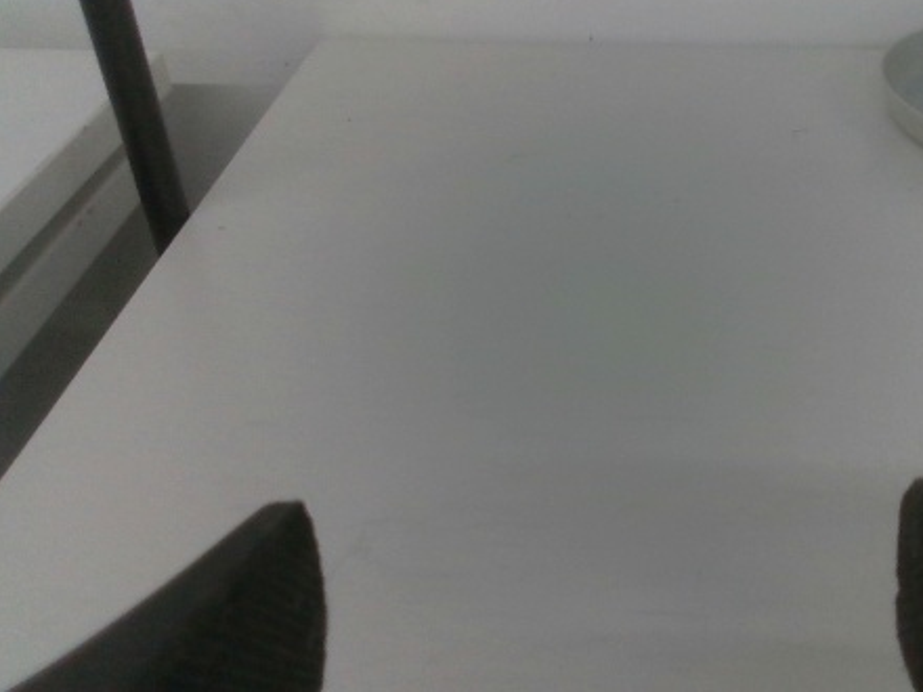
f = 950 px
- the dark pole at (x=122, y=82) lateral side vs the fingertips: left
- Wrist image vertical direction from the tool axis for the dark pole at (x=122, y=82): up
